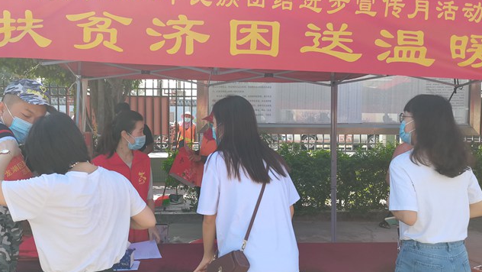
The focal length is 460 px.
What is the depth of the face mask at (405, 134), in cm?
213.0
